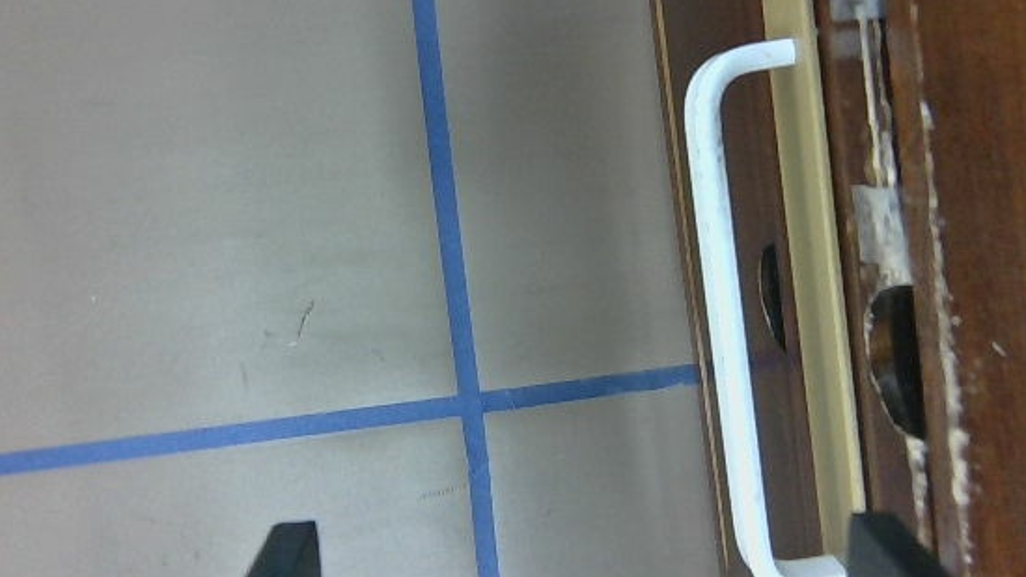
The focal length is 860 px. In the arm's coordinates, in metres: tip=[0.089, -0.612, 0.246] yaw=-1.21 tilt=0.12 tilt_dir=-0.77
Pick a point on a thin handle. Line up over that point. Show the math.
Thin handle: pixel (728, 337)
Going straight down, the gripper lands at: (486, 317)
Error right in the image ≈ 0.062 m
Error up in the image ≈ 0.017 m, after correcting for the viewing angle (in raw pixels, the point is below the landing spot)
Image right, in the arm's axes = (cos(yaw), sin(yaw)) = (cos(-1.21), sin(-1.21)) = (0.353, -0.936)
Image up, in the arm's axes = (-sin(yaw), cos(yaw)) = (0.936, 0.353)
Move = error right * image right + error up * image up = 0.062 * (0.353, -0.936) + 0.017 * (0.936, 0.353) = (0.038, -0.052) m
Goal = tip + move = (0.089, -0.612) + (0.038, -0.052) = (0.127, -0.664) m
Distance to move = sqrt(0.038^2 + (-0.052)^2) = 0.064 m
Lined up before moving (within 0.02 m)? 0.064 >= 0.02, so no
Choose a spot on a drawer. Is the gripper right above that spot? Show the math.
Drawer: pixel (681, 0)
Going straight down, the gripper lands at: (486, 317)
Error right in the image ≈ 0.079 m
Error up in the image ≈ 0.137 m
Image right, in the arm's axes = (cos(yaw), sin(yaw)) = (cos(-1.21), sin(-1.21)) = (0.353, -0.936)
Image up, in the arm's axes = (-sin(yaw), cos(yaw)) = (0.936, 0.353)
Move = error right * image right + error up * image up = 0.079 * (0.353, -0.936) + 0.137 * (0.936, 0.353) = (0.156, -0.026) m
Goal = tip + move = (0.089, -0.612) + (0.156, -0.026) = (0.245, -0.638) m
Distance to move = sqrt(0.156^2 + (-0.026)^2) = 0.158 m
Lined up (within 0.02 m)? 0.158 >= 0.02, so no
